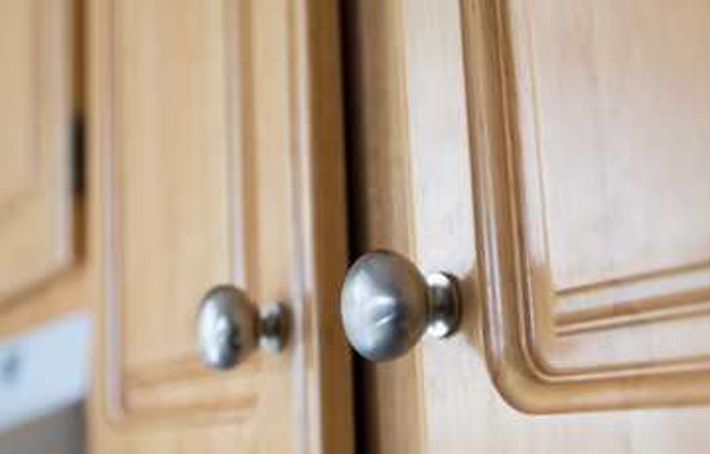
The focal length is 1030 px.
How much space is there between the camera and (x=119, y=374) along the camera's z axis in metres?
0.66

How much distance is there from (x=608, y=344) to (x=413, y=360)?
0.15 meters

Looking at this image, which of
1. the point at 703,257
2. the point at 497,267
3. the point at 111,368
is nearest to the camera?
the point at 703,257

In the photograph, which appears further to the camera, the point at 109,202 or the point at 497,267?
the point at 109,202

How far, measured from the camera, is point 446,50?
0.37m

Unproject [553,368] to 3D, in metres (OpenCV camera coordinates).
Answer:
(0.06, 0.04, 0.32)

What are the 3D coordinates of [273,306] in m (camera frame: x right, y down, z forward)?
(-0.04, 0.04, 0.48)

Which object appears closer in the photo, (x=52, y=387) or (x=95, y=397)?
(x=95, y=397)

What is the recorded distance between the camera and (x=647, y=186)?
292 millimetres

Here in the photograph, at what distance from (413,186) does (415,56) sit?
0.05m

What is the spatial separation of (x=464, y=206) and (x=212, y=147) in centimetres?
23

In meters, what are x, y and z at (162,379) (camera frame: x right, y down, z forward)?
(-0.11, 0.09, 0.61)

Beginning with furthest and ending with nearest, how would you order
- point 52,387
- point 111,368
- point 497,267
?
1. point 52,387
2. point 111,368
3. point 497,267

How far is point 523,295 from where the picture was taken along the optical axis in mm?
336

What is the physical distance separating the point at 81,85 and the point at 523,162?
56 centimetres

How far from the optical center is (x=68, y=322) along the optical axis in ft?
2.74

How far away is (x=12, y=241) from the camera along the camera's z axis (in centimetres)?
91

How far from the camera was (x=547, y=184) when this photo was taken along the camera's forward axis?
0.33 metres

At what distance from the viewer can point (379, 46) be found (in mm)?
464

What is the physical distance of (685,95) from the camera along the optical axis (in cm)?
28

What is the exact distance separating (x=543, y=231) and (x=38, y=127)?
2.11 ft

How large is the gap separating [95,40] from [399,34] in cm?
36

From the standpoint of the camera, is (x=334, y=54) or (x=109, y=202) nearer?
(x=334, y=54)
